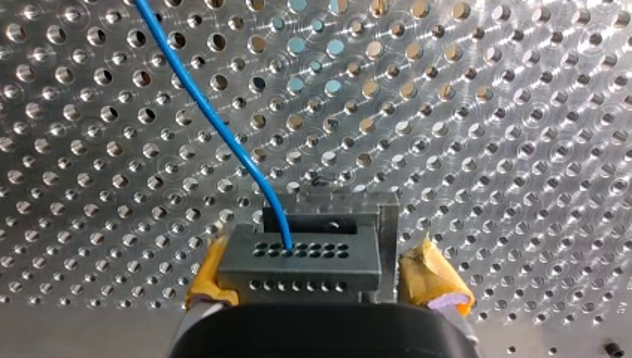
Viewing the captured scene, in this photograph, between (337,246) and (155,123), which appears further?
(155,123)

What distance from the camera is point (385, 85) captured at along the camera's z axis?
23.9 cm

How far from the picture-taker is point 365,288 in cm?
11.2

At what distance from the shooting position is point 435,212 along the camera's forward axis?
27.3 centimetres

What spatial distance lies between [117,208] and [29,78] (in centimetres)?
8.3

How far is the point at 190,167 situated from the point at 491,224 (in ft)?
0.608

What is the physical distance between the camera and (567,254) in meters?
0.287

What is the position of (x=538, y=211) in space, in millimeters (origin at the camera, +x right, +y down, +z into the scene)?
(134, 12, 273)

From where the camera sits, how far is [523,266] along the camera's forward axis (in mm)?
293

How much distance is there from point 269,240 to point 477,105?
16.8cm

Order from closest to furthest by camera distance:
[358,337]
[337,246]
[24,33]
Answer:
1. [358,337]
2. [337,246]
3. [24,33]

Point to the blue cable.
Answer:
(215, 118)

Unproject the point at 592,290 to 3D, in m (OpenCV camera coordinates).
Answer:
(0.183, 0.065, 0.299)

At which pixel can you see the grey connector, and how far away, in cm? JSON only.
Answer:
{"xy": [298, 258], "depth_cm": 11.5}

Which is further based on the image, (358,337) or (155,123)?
(155,123)

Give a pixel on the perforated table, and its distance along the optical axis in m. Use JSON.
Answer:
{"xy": [507, 112], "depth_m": 0.245}

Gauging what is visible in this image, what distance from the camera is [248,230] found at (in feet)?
0.419

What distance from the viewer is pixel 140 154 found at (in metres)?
0.256

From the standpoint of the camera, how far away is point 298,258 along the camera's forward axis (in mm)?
115

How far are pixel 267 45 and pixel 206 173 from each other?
8.1cm
